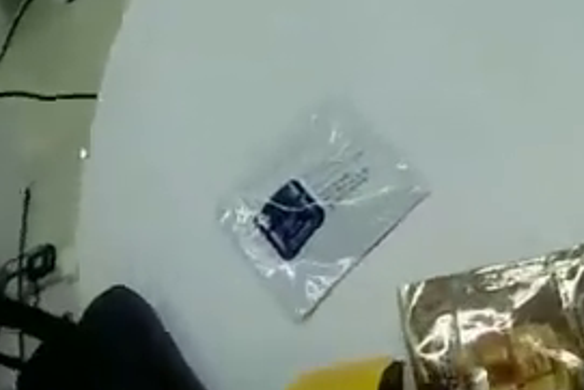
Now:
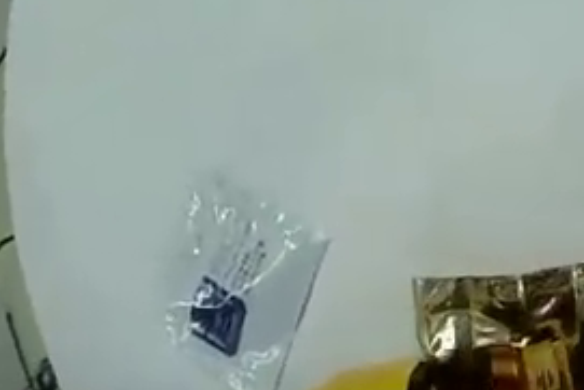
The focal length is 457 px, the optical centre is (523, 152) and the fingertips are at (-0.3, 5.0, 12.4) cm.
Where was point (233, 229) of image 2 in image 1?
[342, 150]
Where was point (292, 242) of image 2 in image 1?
[399, 179]
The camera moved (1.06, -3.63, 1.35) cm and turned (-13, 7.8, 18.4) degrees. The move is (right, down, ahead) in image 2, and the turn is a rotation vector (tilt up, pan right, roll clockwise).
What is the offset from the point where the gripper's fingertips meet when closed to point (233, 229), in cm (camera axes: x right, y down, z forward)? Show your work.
In image 1: (342, 150)
Lens distortion: too large to triangulate
Depth by eye: about 13.2 cm
Right of the camera: about -9.9 cm
Down from the camera: about 2.6 cm
From the fingertips = (right, down, depth) - fingertips = (-9.9, 2.6, 13.2) - (-0.3, 5.0, 12.4) = (-9.6, -2.4, 0.8) cm
Is that point where the fingertips would close? no
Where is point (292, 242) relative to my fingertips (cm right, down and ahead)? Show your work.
In image 1: (399, 179)
Lens distortion: significant, but it mostly cancels in the depth
Corrected for the turn = (399, 179) rotated by (13, -7.8, -18.4) degrees = (329, 125)
Shift in y = 125 - 242 = -117 px
Pixels from centre = 125 - 152 = -27 px
Depth = (focal length * move down - pixels from centre * move ahead) / shift = (457 * (-3.63) - (-27) * 1.35) / (-117) = (-1658.91 - (-36.45)) / (-117) = -1622.46 / (-117) = 13.9 cm
Right of the camera: about -7.9 cm
Down from the camera: about 3.0 cm
From the fingertips = (right, down, depth) - fingertips = (-7.9, 3.0, 13.9) - (-0.3, 5.0, 12.4) = (-7.6, -2.0, 1.5) cm
Is that point where the fingertips would close? no
